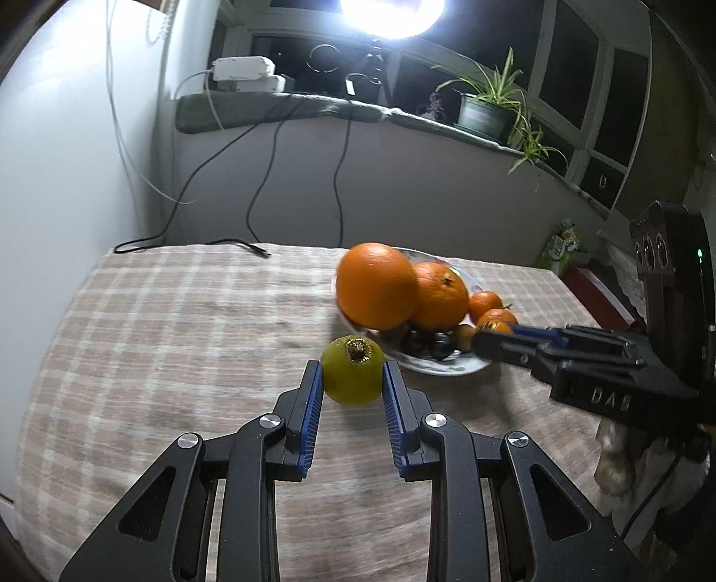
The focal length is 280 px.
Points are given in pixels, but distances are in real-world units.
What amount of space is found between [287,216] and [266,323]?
0.408 metres

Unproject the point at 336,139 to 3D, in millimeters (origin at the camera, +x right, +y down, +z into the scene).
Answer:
(-34, -324, 496)

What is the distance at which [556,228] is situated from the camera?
0.800 m

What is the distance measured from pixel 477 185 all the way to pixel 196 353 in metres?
0.719

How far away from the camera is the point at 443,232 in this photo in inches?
28.20

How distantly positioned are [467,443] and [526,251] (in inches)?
39.51

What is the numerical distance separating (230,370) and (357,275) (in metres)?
0.127

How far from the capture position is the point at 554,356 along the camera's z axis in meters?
0.109

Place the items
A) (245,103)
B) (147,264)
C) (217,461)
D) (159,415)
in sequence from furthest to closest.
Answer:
1. (245,103)
2. (147,264)
3. (159,415)
4. (217,461)

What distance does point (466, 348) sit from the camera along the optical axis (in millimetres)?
234

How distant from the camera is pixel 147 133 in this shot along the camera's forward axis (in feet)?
1.120

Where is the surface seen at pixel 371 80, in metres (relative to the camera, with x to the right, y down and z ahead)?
(0.045, -0.529, 0.518)

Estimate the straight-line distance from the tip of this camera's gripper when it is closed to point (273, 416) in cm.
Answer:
5.6

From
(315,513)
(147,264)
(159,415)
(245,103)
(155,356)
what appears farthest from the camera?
(245,103)

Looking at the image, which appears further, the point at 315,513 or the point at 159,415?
the point at 159,415

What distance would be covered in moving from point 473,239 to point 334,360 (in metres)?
0.767

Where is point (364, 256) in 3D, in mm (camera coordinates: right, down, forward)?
(9, -31, 205)

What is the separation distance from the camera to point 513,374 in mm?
251

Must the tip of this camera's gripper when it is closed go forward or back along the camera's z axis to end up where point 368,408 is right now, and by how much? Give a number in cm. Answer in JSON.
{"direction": "forward", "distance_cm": 7.1}

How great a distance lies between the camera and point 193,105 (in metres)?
0.371

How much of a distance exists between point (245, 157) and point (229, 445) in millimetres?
552

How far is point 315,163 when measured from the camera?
0.523 meters

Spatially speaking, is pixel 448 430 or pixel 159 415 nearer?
pixel 448 430

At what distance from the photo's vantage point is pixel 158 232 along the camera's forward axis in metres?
0.495

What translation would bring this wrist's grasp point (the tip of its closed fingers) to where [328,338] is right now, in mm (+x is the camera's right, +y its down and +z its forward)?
(-22, 2, 118)

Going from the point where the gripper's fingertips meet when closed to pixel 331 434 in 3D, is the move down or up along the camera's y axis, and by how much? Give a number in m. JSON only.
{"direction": "down", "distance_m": 0.062}

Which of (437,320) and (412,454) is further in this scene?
(437,320)
